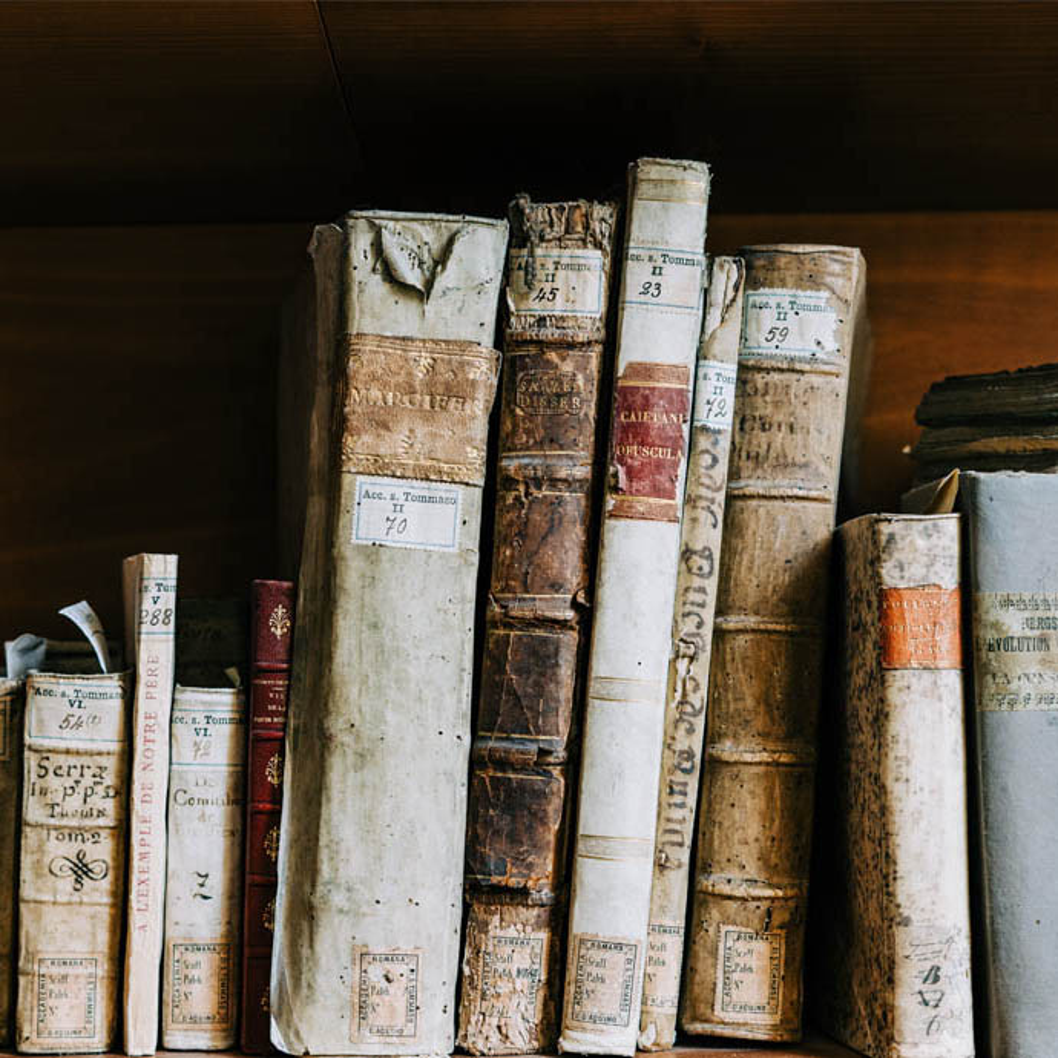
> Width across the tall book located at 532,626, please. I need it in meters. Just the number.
0.029
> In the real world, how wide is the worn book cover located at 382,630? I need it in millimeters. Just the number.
54
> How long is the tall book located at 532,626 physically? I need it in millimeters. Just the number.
268
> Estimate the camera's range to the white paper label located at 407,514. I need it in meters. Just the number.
0.611
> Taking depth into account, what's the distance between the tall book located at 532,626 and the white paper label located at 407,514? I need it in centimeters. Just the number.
5.3
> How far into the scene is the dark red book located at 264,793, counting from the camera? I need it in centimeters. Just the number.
61.6
